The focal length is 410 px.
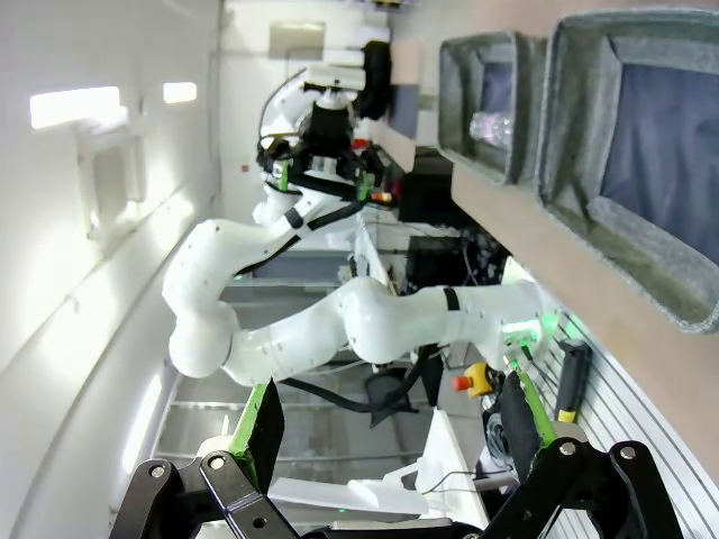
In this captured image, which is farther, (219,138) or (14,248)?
(219,138)

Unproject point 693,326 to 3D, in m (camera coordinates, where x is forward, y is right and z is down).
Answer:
(0.206, 0.221, 0.031)

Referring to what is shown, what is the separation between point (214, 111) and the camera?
198.41 inches

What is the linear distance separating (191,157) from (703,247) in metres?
4.808

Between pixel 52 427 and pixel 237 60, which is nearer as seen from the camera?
pixel 52 427

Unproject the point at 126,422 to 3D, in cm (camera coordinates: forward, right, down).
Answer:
(255.8, -170.3, 105.4)

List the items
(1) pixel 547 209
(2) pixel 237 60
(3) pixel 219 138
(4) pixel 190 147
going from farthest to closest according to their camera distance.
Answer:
(3) pixel 219 138, (2) pixel 237 60, (4) pixel 190 147, (1) pixel 547 209

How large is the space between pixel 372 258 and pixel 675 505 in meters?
2.083

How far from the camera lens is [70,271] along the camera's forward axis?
79.79 inches

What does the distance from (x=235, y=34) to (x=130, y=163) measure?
10.085 ft

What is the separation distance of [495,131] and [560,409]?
0.482 meters

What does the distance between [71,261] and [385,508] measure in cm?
223.9

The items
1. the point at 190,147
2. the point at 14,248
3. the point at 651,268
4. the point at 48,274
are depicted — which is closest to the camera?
the point at 651,268

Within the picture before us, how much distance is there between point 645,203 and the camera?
0.337m

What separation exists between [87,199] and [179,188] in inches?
71.69

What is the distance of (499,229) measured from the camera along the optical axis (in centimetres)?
68.4

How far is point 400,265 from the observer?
3.150 meters

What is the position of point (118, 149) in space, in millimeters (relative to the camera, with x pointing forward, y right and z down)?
(2615, -1798, -962)

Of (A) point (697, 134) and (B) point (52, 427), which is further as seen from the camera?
(B) point (52, 427)

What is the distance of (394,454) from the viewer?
3094mm

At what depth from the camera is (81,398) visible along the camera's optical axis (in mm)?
2018

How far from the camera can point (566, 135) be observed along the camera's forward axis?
0.402m

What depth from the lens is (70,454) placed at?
69.74 inches
